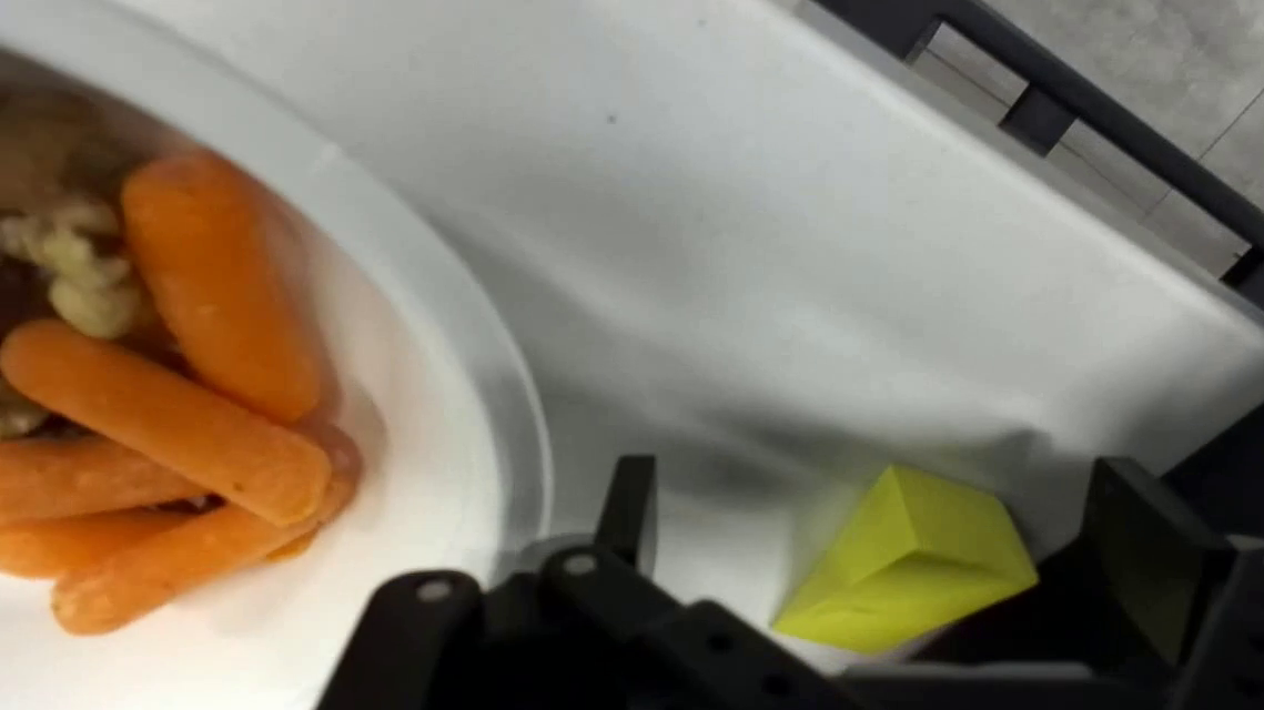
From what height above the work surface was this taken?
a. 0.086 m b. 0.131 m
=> b. 0.131 m
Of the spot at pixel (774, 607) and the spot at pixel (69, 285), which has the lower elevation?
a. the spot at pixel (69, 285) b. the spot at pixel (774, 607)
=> b. the spot at pixel (774, 607)
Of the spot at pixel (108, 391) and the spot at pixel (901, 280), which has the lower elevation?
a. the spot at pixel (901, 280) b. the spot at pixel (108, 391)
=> a. the spot at pixel (901, 280)
